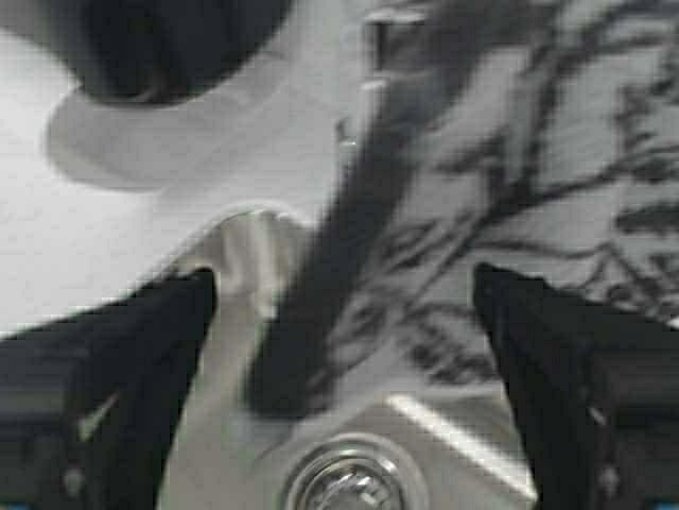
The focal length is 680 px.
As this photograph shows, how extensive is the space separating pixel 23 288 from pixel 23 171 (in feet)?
0.350

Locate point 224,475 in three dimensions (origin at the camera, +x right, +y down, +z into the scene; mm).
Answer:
(-99, 166, 479)

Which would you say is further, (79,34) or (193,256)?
(193,256)

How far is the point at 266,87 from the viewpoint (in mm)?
489

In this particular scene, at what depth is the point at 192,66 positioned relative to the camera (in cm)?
38.8

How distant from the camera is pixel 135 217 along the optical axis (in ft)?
1.516

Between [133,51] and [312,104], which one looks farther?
[312,104]

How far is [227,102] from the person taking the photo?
0.501m

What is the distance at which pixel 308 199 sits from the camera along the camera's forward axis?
0.460 metres

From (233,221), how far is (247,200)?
2.0 cm

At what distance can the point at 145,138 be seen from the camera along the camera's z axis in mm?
502

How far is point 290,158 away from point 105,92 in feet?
0.503

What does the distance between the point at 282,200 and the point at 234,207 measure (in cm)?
3.3

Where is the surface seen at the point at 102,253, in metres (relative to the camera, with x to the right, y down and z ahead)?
(-0.171, 0.009, 0.443)

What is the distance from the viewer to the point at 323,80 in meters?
0.500

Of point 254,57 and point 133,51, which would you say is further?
point 254,57

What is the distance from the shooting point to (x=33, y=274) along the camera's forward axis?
434 mm
